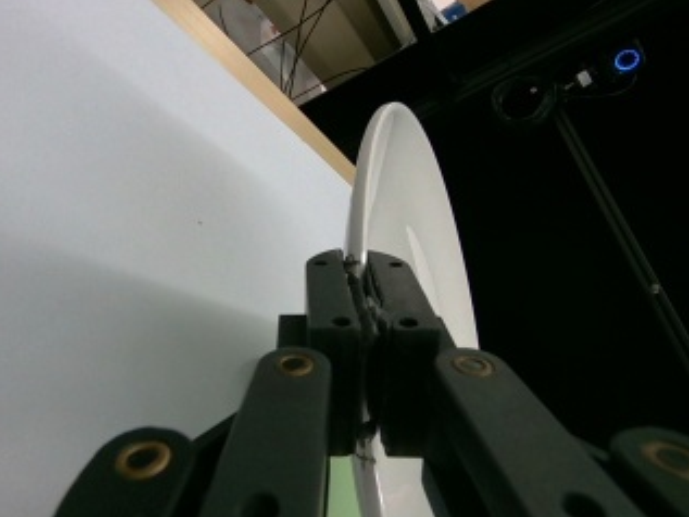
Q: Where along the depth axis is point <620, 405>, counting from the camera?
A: 1.135m
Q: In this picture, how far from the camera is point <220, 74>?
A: 0.353m
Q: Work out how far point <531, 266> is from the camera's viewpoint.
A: 1.185m
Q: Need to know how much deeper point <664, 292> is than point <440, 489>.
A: 1.012m
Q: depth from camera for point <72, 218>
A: 0.185m
